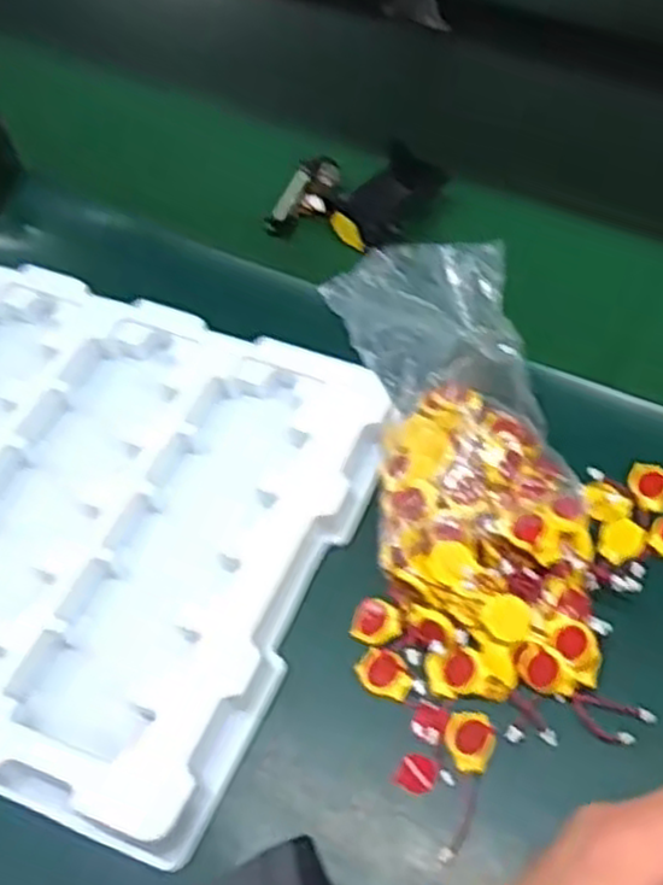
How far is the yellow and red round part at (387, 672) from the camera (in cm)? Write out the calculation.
Edges: (356, 676), (412, 676)
Real size ≈ 2.5 cm
Size in pixels = 412 − 356 = 56 px
Focal length ≈ 870 px
Distance = focal length × real size ÷ size in pixels = 870 × 2.5 ÷ 56 = 38.8 cm
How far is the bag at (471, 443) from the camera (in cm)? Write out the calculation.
Edges: (399, 244), (500, 700)
Real size ≈ 22.3 cm
Size in pixels = √((500 − 399)² + (700 − 244)²) = 467 px
Distance = focal length × real size ÷ size in pixels = 870 × 22.3 ÷ 467 = 41.5 cm
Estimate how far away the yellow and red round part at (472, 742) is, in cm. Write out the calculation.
Edges: (469, 711), (469, 774)
Real size ≈ 2.7 cm
Size in pixels = 774 − 711 = 63 px
Distance = focal length × real size ÷ size in pixels = 870 × 2.7 ÷ 63 = 37.3 cm
